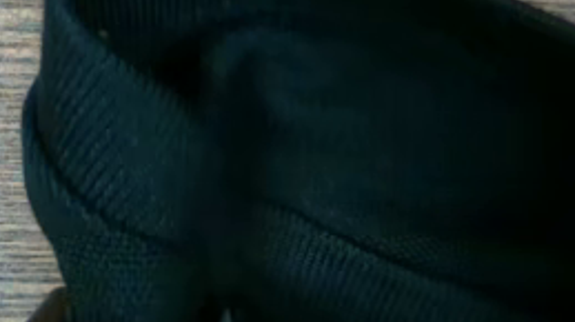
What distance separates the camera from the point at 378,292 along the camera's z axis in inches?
4.40

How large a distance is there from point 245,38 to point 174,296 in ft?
0.123

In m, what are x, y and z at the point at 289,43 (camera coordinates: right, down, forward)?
(0.000, -0.017, 0.105)

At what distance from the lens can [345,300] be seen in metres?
0.111

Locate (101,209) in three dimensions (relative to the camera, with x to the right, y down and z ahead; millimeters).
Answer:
(-25, 7, 94)

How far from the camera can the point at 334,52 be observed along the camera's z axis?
4.20 inches

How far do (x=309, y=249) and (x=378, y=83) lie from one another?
0.026m

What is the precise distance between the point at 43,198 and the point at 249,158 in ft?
0.099

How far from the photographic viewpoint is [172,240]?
0.317 ft

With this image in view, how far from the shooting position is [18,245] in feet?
0.346

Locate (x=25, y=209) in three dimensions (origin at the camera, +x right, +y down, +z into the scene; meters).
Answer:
(-0.039, 0.008, 0.105)

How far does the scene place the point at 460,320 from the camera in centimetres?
11.4

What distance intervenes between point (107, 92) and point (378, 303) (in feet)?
0.165

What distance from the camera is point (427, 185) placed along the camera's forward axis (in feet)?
0.367

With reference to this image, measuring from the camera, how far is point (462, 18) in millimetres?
107

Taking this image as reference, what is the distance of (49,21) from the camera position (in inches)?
3.79
